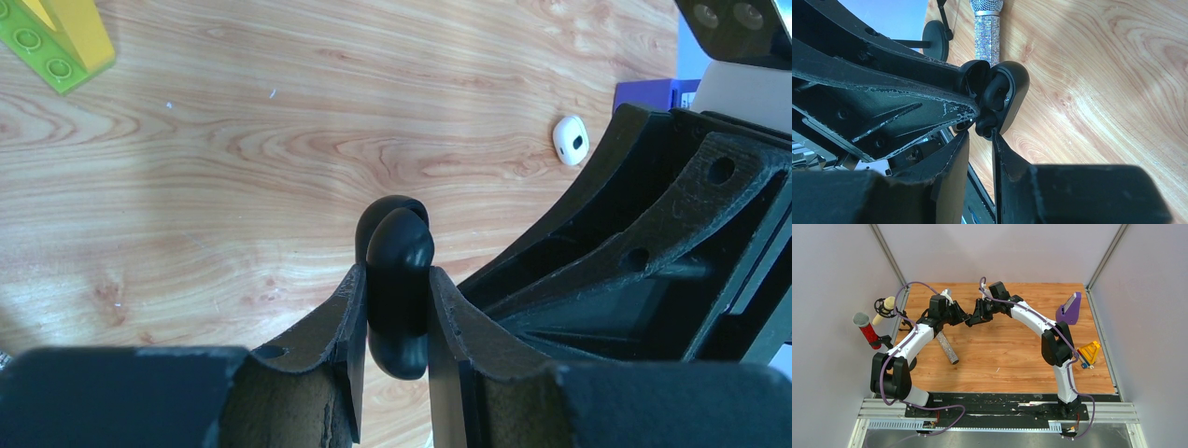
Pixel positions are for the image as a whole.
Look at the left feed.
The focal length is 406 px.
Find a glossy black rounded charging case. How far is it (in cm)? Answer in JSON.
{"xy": [401, 280], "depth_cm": 13.1}
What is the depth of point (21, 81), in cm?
19.9
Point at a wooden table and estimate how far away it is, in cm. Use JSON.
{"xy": [215, 187], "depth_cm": 25.6}
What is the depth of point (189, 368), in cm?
3.3
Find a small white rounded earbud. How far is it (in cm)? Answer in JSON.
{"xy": [569, 140], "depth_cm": 45.2}
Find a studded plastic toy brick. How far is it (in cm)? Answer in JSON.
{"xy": [47, 47], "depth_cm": 19.7}
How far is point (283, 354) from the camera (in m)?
0.072
